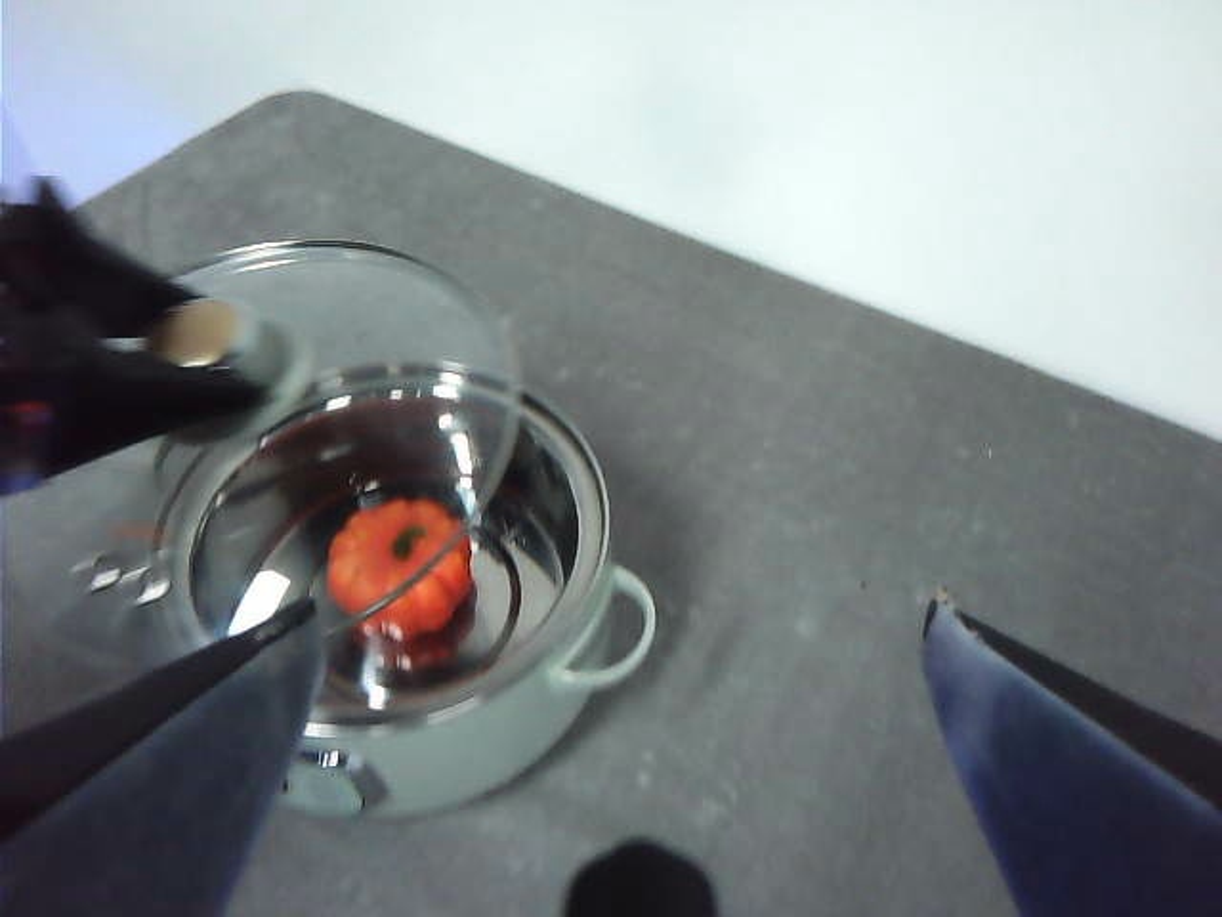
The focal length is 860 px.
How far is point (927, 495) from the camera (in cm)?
66.9
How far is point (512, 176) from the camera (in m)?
0.901
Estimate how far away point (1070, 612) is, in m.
0.611
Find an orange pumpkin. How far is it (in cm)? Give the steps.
Location: (392, 539)
Edges: (399, 499), (399, 639)
Size in the image = 639 - 499 = 140 px
Actual size ~ 8.1 cm
Depth = focal length * actual size / size in the image = 860 * 8.1 / 140 = 49.8 cm
